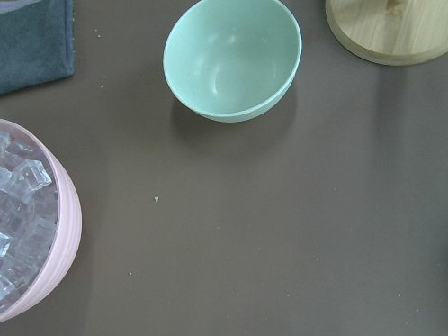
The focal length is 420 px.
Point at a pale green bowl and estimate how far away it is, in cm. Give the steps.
Location: (233, 49)
Opposite edges: (164, 58), (300, 58)
Apparent size = 300 - 164 = 136 px
Physical size: about 13.3 cm
Depth = focal length * physical size / apparent size = 420 * 13.3 / 136 = 41.1 cm
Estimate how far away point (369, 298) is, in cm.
37.8
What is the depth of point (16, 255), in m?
0.39
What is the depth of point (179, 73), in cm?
42.2
